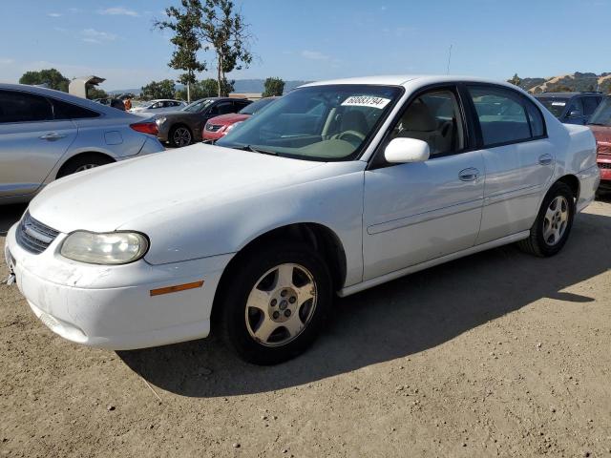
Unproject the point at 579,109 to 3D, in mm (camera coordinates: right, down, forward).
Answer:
(5430, -2379, 10031)

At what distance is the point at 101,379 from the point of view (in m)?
2.71

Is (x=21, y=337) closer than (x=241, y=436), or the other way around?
(x=241, y=436)

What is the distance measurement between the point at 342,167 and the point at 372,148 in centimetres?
27

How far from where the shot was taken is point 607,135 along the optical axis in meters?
7.16

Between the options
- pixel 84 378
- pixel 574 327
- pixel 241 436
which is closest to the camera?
pixel 241 436

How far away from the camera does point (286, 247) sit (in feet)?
8.93

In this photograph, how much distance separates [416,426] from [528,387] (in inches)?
28.7

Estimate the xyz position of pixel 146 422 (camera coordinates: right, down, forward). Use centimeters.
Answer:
(-75, 91, 238)

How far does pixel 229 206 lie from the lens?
2.54 meters

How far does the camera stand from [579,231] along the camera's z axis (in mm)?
5590

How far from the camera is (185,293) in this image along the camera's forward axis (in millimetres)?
2416

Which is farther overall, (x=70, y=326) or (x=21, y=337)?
(x=21, y=337)

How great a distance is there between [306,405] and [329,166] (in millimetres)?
1336

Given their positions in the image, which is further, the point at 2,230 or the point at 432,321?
the point at 2,230

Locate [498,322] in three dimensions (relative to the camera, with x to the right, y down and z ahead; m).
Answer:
(1.30, 0.63, 3.41)

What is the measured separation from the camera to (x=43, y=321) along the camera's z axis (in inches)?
100

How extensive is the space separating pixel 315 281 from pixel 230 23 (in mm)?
26890

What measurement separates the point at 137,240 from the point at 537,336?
2502 mm

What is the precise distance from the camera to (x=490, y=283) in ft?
13.3

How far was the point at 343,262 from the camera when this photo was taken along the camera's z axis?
9.90ft

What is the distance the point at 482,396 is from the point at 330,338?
0.96 m

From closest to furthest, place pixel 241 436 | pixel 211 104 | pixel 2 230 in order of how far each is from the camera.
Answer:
pixel 241 436 < pixel 2 230 < pixel 211 104
